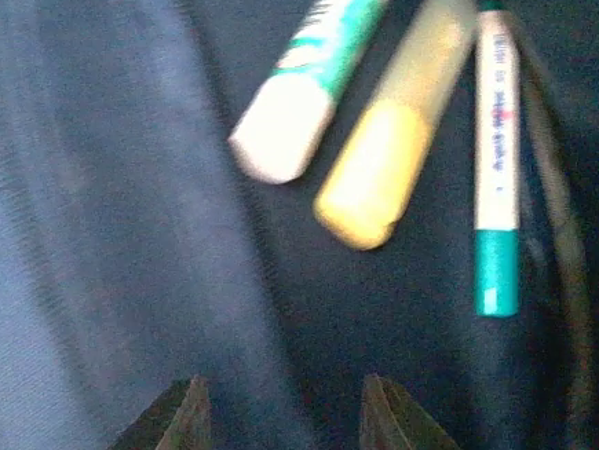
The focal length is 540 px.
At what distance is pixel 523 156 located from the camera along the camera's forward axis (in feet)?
0.678

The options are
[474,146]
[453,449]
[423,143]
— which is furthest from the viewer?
[474,146]

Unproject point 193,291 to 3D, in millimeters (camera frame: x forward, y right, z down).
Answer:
(132, -26, 16)

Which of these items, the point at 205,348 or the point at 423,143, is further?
the point at 423,143

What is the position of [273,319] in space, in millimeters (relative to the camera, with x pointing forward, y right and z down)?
(142, -7, 25)

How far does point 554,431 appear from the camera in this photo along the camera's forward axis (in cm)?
19.9

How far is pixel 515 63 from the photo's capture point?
0.677 ft

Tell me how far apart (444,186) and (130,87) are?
0.116 metres

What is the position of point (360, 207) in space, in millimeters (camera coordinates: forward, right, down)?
(156, 17, -5)

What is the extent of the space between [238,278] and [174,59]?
60mm

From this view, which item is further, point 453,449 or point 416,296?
point 416,296

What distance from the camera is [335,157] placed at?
0.555 feet

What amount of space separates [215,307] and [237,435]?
1.20 inches

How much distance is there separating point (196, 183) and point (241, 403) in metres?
0.056

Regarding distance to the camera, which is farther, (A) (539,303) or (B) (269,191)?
(A) (539,303)

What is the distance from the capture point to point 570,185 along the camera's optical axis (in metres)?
0.201

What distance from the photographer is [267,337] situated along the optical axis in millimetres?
136

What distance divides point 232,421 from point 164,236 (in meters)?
0.047

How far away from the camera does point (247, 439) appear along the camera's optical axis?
0.128 m

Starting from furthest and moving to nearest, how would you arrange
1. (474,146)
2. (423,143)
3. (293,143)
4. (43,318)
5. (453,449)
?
1. (474,146)
2. (423,143)
3. (293,143)
4. (43,318)
5. (453,449)

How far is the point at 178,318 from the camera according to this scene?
0.425ft

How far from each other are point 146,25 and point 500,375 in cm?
16.9

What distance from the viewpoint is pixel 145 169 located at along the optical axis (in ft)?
0.434
